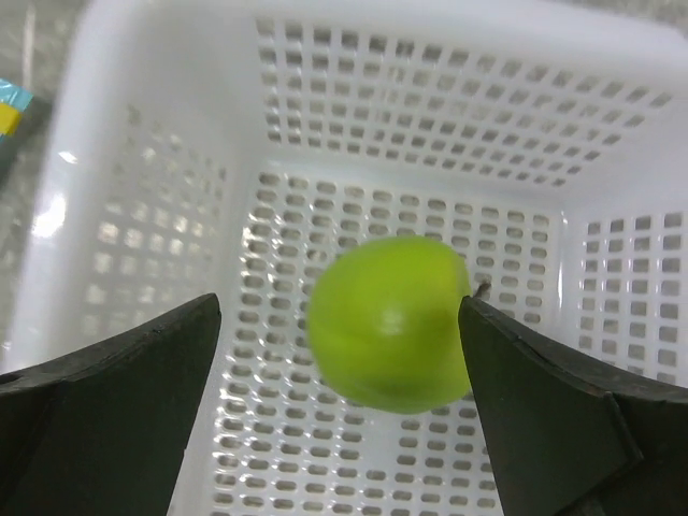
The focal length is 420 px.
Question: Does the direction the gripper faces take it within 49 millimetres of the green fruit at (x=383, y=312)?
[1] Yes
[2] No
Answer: 1

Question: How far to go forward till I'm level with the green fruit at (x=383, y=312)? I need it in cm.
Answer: 0.6 centimetres

